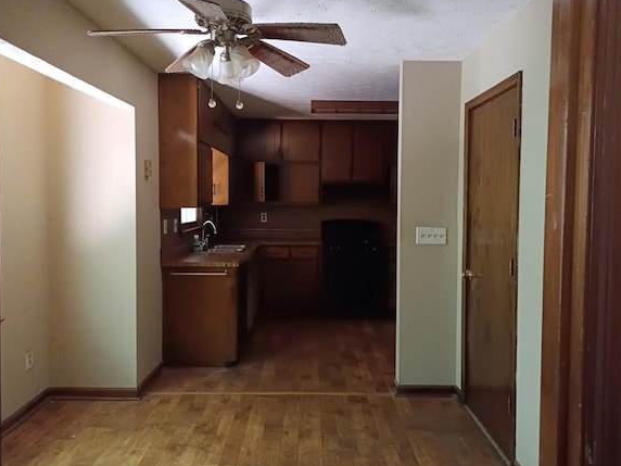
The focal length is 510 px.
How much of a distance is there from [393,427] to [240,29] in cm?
243

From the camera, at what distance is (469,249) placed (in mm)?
3380

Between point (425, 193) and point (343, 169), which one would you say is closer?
point (425, 193)

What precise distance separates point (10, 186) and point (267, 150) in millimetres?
3631

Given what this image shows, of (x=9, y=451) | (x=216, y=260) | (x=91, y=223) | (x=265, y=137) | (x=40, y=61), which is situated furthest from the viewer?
(x=265, y=137)

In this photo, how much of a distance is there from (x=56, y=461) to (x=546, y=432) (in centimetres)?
272

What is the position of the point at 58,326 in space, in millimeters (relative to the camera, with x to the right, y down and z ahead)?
(-1740, 644, 3551)

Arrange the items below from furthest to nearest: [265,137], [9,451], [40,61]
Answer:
[265,137]
[9,451]
[40,61]

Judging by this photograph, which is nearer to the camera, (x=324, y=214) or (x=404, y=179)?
(x=404, y=179)

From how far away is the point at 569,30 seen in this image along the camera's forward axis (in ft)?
2.43

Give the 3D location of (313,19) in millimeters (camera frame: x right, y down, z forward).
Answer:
(15, -1134, 2697)

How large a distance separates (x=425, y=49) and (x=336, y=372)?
2.56 m

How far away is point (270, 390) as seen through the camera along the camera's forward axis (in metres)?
3.76

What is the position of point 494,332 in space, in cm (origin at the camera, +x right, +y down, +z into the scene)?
(106, 58, 293)

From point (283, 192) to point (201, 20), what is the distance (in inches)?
170

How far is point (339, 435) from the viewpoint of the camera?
10.00 feet

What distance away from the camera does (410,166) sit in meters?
3.57

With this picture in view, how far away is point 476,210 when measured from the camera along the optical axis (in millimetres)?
3276

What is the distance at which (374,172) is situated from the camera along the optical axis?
6.36m

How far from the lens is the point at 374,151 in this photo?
20.8ft

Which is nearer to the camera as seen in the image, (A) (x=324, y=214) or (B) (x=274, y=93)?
(B) (x=274, y=93)

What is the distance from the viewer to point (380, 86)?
4275mm

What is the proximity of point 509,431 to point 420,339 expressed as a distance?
3.36ft
